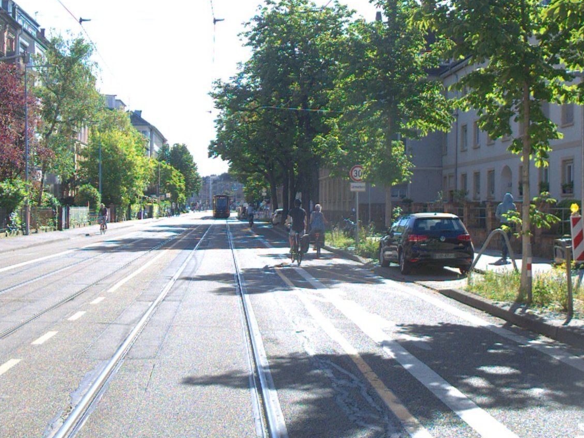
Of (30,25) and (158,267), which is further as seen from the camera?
(30,25)

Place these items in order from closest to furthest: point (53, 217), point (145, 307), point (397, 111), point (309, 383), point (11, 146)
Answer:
point (309, 383) → point (145, 307) → point (397, 111) → point (11, 146) → point (53, 217)

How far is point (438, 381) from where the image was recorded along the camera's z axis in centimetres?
733

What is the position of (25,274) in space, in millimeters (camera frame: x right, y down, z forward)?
(-5838, 1158, 17937)

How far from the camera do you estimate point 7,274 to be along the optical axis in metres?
18.0

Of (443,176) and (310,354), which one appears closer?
(310,354)

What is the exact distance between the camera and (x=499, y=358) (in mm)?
8538

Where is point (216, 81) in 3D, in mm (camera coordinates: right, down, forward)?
(-4584, -7961, 50208)

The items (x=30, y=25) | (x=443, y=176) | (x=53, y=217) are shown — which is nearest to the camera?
(x=53, y=217)

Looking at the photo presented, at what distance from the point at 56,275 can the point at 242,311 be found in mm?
7032

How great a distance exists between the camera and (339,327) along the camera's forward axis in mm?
10473

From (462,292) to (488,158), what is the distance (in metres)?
35.4

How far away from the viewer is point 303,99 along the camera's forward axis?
47.1m

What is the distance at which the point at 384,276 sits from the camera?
18947 mm

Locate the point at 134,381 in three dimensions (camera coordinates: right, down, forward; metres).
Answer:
(-1.35, 1.32, 7.06)

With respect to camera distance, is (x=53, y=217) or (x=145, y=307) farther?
(x=53, y=217)

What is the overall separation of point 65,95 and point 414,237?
45843 mm

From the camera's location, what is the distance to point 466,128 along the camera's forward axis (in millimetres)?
54326

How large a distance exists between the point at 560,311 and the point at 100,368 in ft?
21.2

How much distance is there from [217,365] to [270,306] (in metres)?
4.76

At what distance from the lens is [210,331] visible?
10042 mm

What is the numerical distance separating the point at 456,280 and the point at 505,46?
17.6ft

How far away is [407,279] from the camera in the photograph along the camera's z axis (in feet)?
59.7
